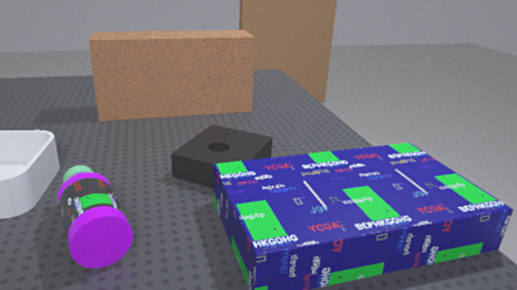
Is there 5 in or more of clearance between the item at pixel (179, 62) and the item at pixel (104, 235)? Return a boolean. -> true
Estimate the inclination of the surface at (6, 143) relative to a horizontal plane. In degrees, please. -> 90
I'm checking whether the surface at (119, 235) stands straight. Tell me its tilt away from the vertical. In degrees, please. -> 0
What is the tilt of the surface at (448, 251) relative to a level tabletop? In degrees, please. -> 90
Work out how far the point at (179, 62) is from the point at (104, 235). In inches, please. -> 13
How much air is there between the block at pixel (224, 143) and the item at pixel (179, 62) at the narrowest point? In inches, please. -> 4
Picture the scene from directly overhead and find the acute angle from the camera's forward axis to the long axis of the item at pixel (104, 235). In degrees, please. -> 33
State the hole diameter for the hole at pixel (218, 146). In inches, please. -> 1
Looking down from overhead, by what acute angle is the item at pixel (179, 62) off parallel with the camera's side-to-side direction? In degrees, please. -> 17
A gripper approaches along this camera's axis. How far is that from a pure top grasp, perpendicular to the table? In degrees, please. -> 65
